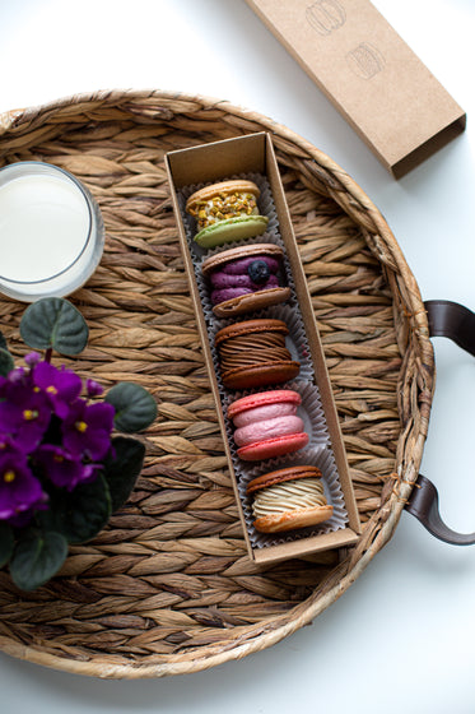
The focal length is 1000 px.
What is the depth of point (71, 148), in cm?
60.1
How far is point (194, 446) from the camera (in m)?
0.58
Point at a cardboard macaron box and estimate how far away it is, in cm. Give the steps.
Position in the image: (261, 349)
Endpoints: (215, 143), (307, 552)
Apparent size = √((307 - 215)² + (552 - 143)²) = 419 px
Physical size ≈ 24.2 cm
Distance = focal length · physical size / apparent size = 1000 · 24.2 / 419 = 57.8 cm
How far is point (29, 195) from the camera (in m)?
0.57
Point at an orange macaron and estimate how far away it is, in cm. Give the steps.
Position in the image: (289, 499)
Endpoints: (252, 505), (324, 494)
Apparent size = √((324 - 252)² + (505 - 494)²) = 73 px
Physical size ≈ 4.0 cm
Distance = focal length · physical size / apparent size = 1000 · 4.0 / 73 = 54.8 cm
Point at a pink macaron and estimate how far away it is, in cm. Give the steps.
Position in the image: (268, 425)
Endpoints: (234, 436), (297, 415)
Apparent size = √((297 - 234)² + (436 - 415)²) = 66 px
Physical size ≈ 3.7 cm
Distance = focal length · physical size / apparent size = 1000 · 3.7 / 66 = 56.1 cm
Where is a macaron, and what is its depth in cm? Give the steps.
Position in the image: (245, 279)
Endpoints: (210, 292), (280, 267)
Apparent size = √((280 - 210)² + (292 - 267)²) = 74 px
Physical size ≈ 4.3 cm
Distance = focal length · physical size / apparent size = 1000 · 4.3 / 74 = 58.1 cm
